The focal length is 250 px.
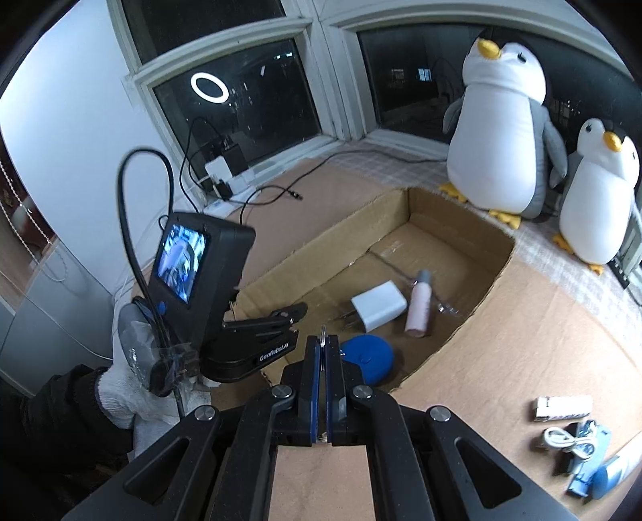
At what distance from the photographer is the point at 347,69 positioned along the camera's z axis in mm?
437

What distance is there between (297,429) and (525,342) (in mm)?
249

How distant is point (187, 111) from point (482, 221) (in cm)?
57.9

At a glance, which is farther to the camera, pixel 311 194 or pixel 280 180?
pixel 280 180

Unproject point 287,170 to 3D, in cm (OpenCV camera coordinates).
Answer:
(-8.4, -25.6, 54.6)

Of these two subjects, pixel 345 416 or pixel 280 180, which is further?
pixel 280 180

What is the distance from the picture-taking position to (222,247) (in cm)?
13.0

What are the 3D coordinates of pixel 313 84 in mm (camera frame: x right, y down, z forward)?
(-23, -495, 488)

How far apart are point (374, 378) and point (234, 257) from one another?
146mm

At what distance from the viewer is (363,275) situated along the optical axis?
0.29 metres

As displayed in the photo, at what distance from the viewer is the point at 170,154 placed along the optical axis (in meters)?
0.38

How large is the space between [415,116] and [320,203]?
0.33 m

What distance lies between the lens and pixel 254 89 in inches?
17.43

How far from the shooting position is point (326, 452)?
7.06 inches

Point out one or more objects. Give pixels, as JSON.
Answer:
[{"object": "thin metal ring", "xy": [323, 332]}, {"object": "small white box", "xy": [564, 406]}, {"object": "coiled white cable", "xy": [566, 439]}]

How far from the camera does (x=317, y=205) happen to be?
41.6cm

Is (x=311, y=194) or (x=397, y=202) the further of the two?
(x=311, y=194)

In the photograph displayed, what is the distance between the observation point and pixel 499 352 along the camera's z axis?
191 mm
